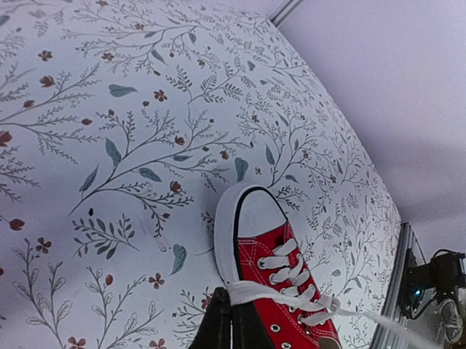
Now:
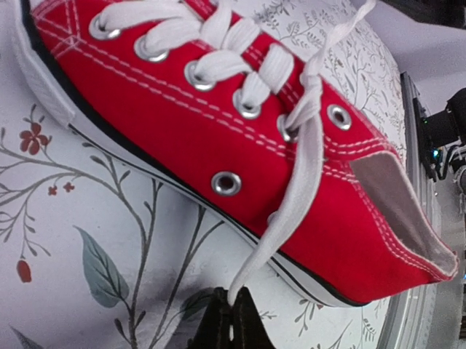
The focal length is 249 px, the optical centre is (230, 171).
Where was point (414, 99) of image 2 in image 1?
[408, 249]
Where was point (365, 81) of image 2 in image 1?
[365, 252]
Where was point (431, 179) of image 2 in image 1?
[404, 317]
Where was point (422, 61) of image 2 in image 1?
[423, 214]
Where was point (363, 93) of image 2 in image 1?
[361, 262]
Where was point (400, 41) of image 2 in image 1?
[408, 198]
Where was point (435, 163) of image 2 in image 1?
[412, 304]
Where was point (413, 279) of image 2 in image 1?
out of view
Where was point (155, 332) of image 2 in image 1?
out of view
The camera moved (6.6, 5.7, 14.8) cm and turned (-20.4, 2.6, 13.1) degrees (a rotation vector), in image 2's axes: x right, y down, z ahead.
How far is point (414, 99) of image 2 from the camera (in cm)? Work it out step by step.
Match in image 1: (408, 249)
Lens distortion: too large to triangulate
Depth by eye ≈ 40.9 cm
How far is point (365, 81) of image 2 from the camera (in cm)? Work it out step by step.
Match in image 1: (365, 252)
Lens distortion: too large to triangulate
Depth by eye ≈ 26.2 cm
